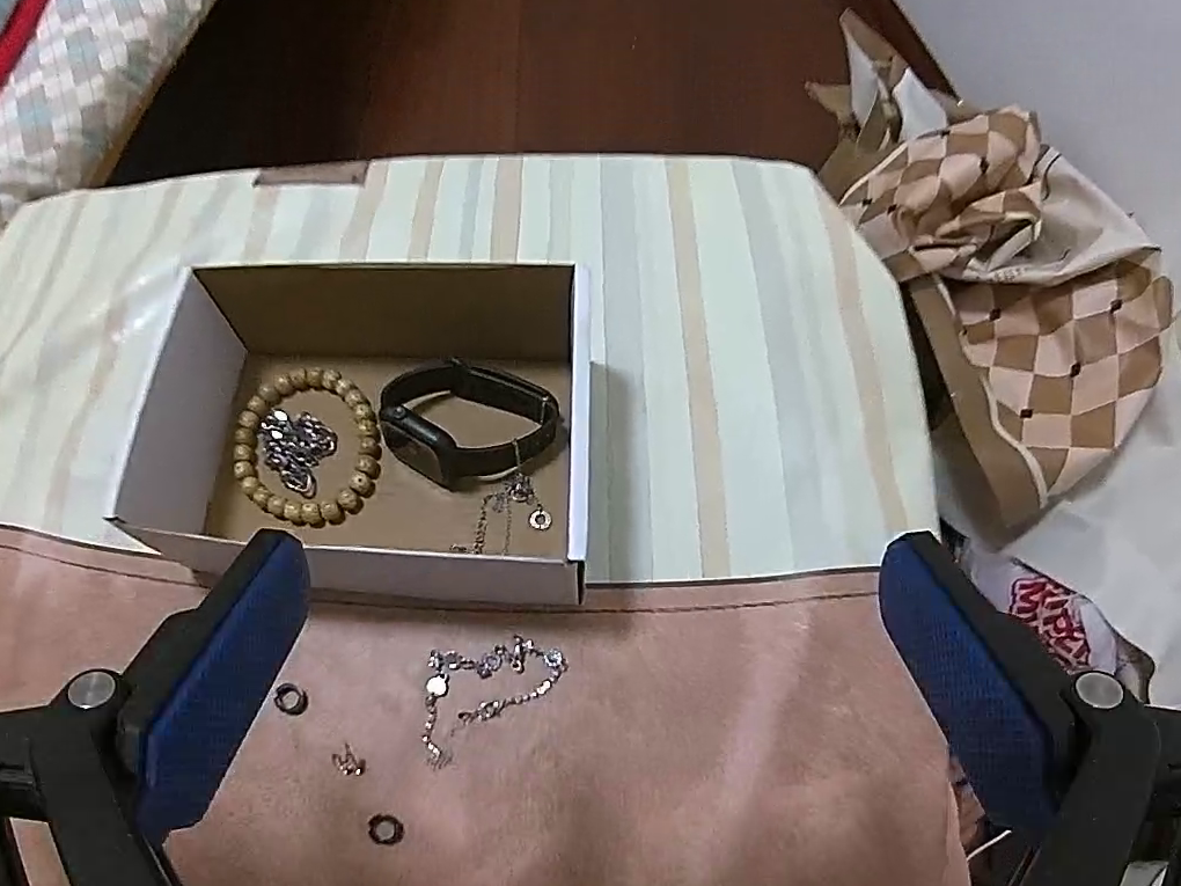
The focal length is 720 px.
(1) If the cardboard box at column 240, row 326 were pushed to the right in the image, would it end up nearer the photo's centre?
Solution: yes
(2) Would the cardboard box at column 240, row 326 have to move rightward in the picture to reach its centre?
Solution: yes
